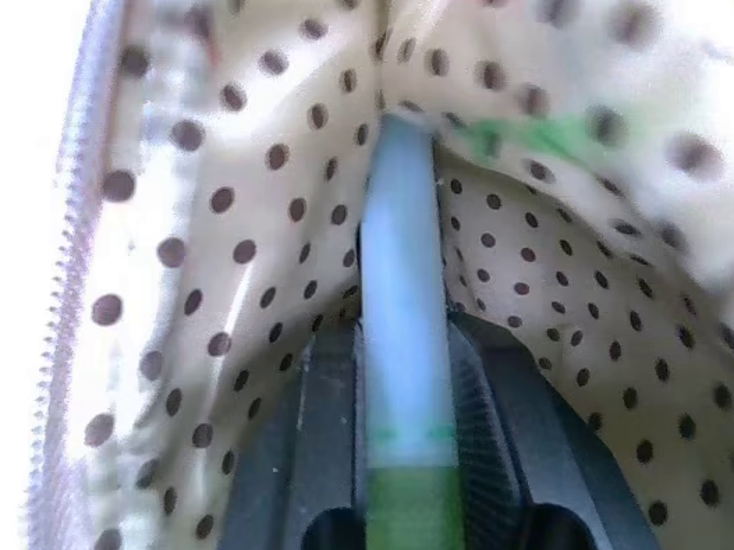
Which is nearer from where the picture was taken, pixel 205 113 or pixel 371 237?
pixel 205 113

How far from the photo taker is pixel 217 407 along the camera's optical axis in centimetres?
7.5

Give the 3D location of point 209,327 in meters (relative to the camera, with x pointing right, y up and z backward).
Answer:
(-0.020, -0.007, -0.070)

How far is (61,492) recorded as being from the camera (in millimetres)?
62

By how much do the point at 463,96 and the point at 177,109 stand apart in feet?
0.117

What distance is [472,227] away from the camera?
4.14 inches

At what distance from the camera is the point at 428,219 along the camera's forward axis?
90 mm

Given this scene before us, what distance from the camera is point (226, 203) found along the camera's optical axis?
0.067 meters

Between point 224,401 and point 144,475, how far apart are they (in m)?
0.014

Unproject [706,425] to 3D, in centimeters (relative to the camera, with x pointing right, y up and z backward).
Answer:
(4.5, -2.0, -7.1)

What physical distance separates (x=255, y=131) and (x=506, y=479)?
5.0 cm

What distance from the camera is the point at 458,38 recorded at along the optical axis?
0.232ft

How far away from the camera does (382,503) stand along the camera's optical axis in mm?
77

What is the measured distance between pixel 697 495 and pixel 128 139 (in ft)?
0.272

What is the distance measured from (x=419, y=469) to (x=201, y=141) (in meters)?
0.053

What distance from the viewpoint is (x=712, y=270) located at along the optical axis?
0.060 m

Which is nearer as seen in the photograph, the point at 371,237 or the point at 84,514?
the point at 84,514

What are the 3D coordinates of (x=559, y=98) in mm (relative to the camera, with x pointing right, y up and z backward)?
(23, 21, -65)

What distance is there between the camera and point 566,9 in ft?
0.198

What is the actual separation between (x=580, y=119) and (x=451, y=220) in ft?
0.144
